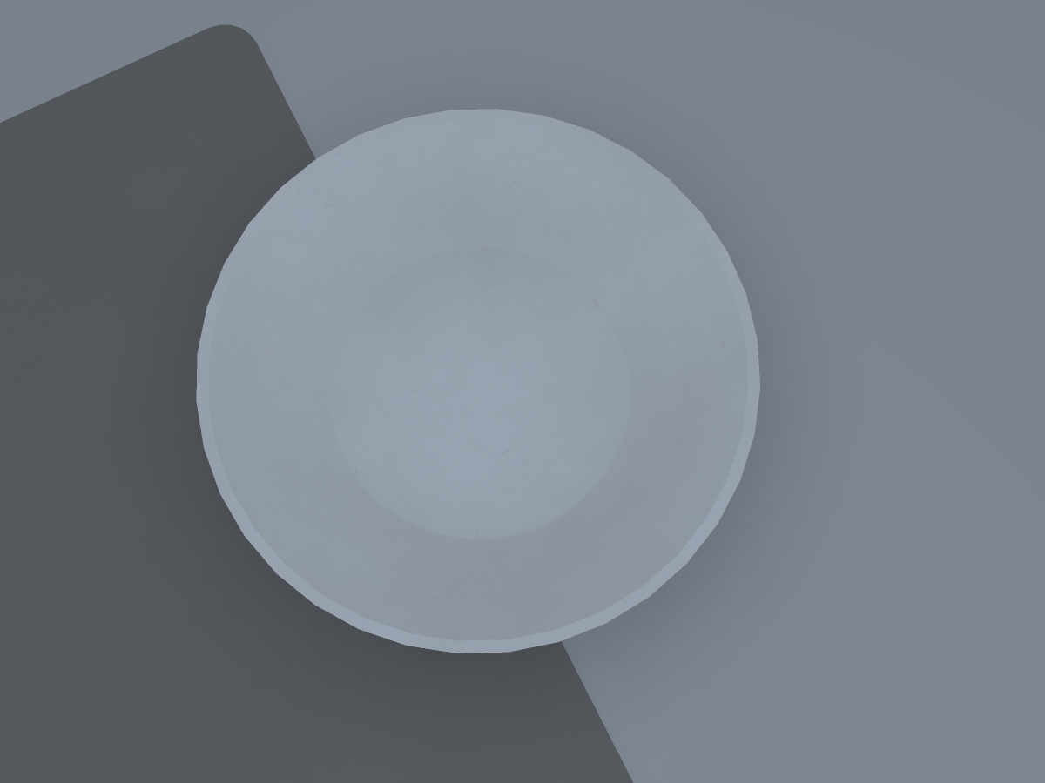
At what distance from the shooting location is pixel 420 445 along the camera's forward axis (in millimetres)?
459

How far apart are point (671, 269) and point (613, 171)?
0.029 m

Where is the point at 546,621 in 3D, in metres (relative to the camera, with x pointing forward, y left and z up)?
(0.430, -0.006, -0.056)

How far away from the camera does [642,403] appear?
460mm

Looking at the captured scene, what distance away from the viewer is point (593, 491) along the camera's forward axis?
1.495ft

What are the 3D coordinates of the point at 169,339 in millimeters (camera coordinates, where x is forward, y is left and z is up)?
(471, 93, 14)

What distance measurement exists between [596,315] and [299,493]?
0.091 metres

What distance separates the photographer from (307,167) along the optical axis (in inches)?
18.01

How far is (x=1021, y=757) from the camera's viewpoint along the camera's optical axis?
17.45 inches

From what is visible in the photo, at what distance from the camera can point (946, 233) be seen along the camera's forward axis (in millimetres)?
478

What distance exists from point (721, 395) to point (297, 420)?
4.26 inches

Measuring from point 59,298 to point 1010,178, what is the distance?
257 mm

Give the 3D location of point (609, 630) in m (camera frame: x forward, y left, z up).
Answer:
(0.452, -0.022, -0.061)

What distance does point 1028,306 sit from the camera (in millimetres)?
472

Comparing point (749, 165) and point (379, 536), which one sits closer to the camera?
point (379, 536)

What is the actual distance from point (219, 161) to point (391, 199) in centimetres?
5.2

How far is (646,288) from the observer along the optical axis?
46.3 centimetres

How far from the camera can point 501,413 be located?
461 millimetres

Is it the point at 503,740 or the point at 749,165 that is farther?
the point at 749,165
